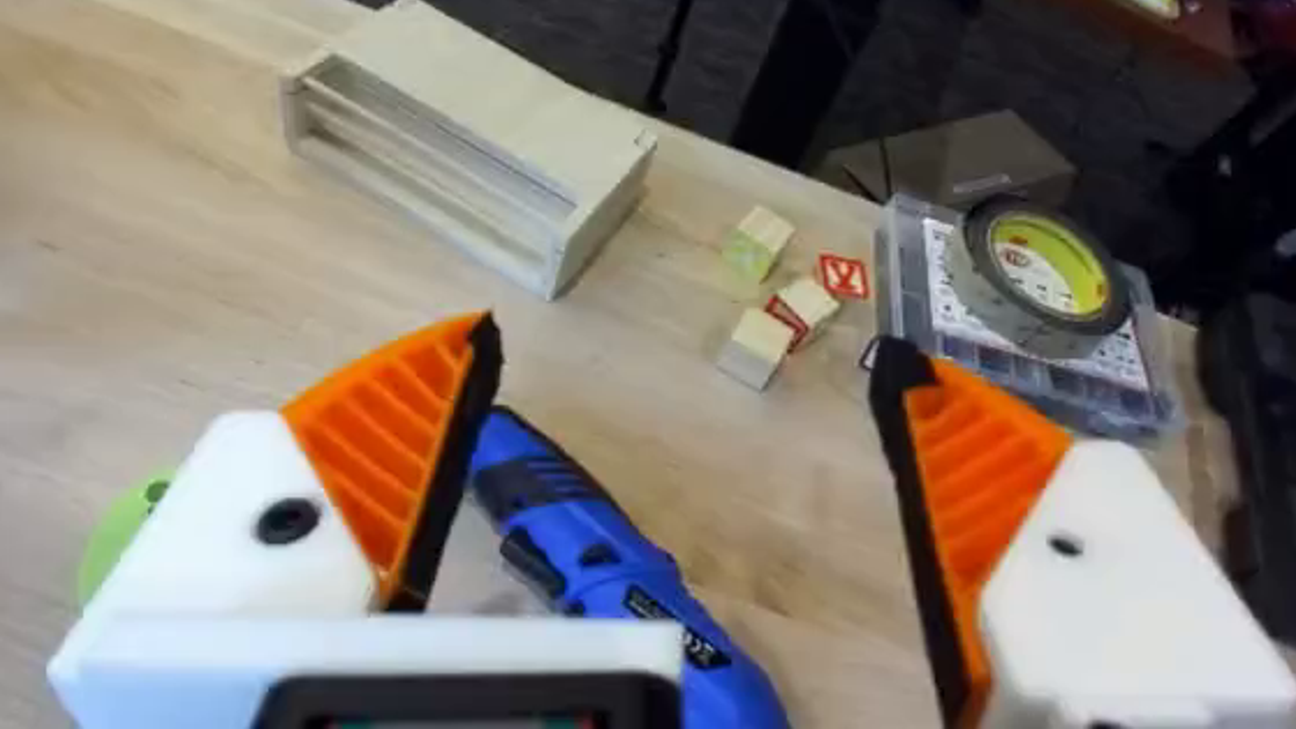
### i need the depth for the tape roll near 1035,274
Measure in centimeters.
55.5 cm.

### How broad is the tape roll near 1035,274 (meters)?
I'd put it at 0.109 m.

